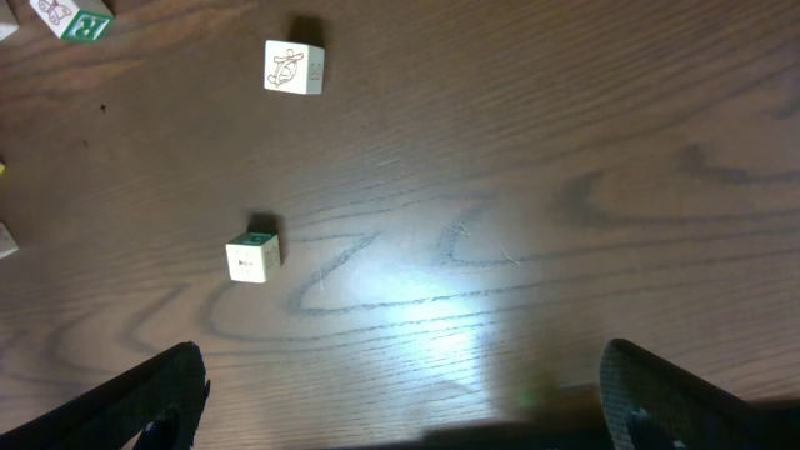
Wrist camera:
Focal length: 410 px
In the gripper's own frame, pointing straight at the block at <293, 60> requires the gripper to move up.
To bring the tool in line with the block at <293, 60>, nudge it left.
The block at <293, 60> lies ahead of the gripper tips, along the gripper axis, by 20 cm.
